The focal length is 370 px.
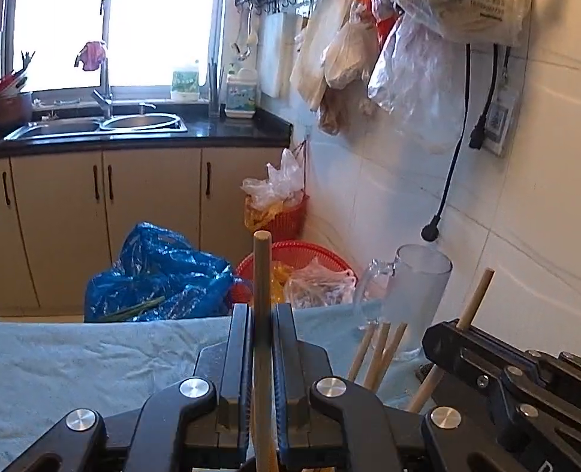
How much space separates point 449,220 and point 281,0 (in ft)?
3.882

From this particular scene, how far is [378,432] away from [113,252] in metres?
1.445

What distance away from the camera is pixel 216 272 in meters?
0.751

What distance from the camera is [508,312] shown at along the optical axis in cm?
54.1

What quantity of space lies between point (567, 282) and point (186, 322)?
57.1 centimetres

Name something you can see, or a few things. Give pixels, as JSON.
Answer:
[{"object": "frosted glass mug", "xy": [415, 288]}]

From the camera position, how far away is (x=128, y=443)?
0.209ft

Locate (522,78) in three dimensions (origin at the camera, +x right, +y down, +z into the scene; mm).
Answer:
(378, -243, 465)

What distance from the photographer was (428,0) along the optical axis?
1.385 feet

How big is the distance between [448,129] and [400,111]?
9.4 cm

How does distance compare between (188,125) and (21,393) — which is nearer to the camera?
(21,393)

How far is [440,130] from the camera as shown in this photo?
1.996 feet

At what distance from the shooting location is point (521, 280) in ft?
1.689

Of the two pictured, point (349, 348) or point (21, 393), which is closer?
point (21, 393)

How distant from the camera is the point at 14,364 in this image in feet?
1.165

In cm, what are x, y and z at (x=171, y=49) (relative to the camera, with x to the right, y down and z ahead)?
(-58.7, -93.8, 161.5)

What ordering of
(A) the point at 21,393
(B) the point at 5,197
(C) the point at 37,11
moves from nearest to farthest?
(A) the point at 21,393, (B) the point at 5,197, (C) the point at 37,11

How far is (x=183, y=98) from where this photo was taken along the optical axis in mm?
1690
